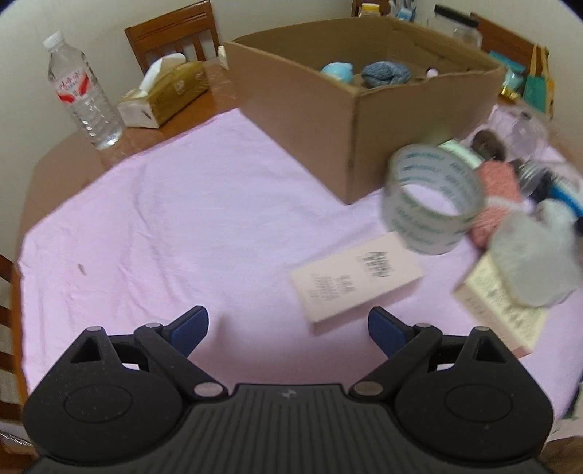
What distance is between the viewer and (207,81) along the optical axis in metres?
0.383

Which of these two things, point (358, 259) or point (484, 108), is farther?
point (484, 108)

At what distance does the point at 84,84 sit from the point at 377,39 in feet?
1.476

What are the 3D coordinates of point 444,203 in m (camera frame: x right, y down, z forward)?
(0.144, -0.039, 0.218)

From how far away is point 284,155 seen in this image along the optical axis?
0.879 ft

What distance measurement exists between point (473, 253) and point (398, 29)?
1.217ft

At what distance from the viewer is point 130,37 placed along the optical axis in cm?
71.1

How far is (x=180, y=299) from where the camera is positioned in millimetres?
190

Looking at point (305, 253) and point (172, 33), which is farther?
point (172, 33)

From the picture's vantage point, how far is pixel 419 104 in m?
0.165

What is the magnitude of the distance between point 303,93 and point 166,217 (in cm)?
16.3

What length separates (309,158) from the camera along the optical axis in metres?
0.233

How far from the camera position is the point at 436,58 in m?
0.290

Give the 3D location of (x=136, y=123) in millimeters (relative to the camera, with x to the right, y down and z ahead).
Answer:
(-239, -191, 346)

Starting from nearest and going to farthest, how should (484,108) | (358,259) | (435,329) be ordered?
(435,329)
(358,259)
(484,108)

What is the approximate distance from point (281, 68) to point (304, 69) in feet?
0.105

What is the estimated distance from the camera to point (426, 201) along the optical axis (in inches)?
8.72

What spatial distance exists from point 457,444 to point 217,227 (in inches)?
8.58

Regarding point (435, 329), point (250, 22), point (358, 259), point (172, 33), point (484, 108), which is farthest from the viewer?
point (250, 22)

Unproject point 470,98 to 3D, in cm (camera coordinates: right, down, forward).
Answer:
(18.2, -14.6, 19.6)

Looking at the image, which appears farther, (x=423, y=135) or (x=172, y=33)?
(x=172, y=33)

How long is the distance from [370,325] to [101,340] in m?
0.122

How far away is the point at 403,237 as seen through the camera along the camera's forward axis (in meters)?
0.194
